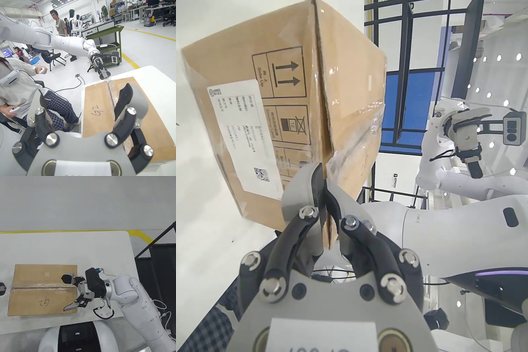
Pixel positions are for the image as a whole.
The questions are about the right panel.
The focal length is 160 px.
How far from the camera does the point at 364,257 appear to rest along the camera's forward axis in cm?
7.8

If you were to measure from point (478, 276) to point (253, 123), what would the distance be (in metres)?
0.567

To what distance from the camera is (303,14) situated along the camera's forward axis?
0.310ft

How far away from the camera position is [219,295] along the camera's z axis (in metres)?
0.219

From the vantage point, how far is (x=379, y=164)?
3.726 metres

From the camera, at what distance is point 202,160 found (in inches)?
6.93

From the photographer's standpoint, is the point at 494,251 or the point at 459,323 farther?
the point at 459,323

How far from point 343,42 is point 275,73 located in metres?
0.066

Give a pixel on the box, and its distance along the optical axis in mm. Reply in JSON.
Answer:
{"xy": [247, 66], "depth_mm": 121}

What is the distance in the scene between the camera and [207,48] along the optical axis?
12.2 centimetres

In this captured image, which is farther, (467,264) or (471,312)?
(471,312)

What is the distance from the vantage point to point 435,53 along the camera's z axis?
243.6cm

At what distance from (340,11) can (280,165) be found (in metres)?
0.538

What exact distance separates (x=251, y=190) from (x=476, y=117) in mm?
419

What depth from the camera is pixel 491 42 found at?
4.842 metres

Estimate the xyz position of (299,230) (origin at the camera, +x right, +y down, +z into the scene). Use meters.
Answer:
(-0.028, 0.029, 0.082)

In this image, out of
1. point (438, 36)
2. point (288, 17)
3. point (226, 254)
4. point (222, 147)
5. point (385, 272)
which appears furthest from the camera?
point (438, 36)

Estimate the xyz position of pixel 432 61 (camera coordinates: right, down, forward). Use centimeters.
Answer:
(123.3, -174.3, 250.1)
